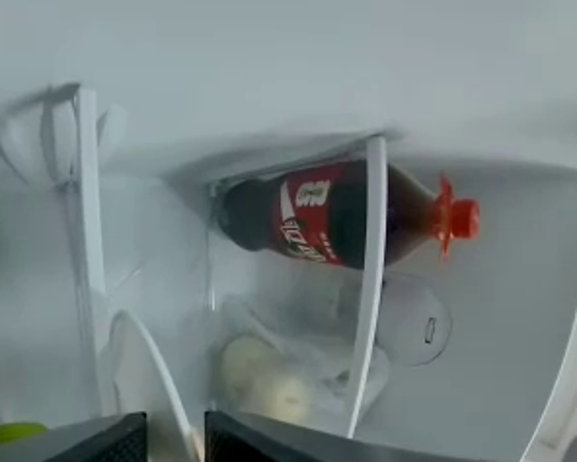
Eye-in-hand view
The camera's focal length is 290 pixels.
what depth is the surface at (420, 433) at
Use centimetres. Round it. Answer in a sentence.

The depth is 40 cm.

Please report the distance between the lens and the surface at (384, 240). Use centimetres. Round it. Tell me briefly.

Around 26 cm.

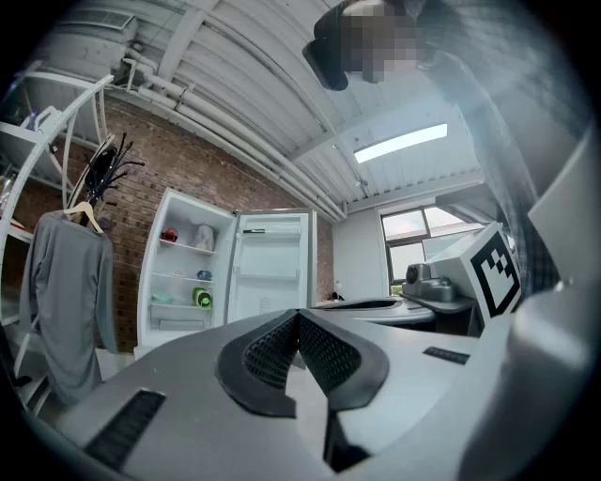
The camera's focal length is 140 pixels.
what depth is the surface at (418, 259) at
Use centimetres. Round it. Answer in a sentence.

The depth is 252 cm.

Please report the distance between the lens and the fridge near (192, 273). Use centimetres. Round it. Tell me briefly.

Around 97 cm.

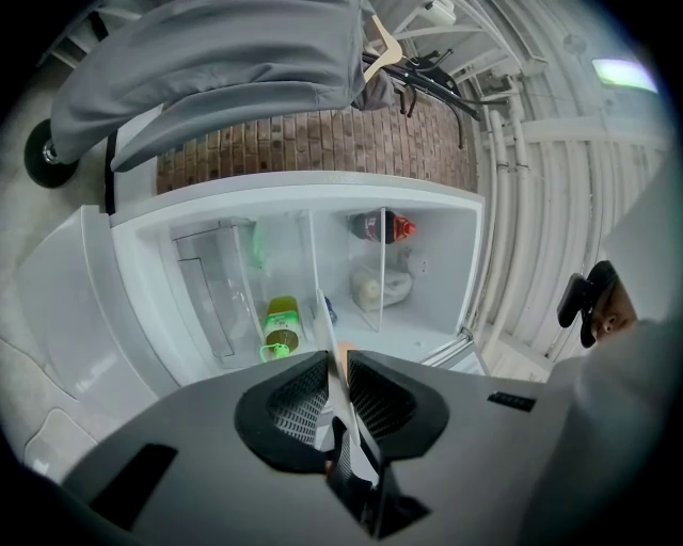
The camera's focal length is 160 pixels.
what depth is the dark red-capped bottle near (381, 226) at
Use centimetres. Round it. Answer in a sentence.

The depth is 43 cm.

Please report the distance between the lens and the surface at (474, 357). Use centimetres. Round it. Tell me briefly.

Around 37 cm.

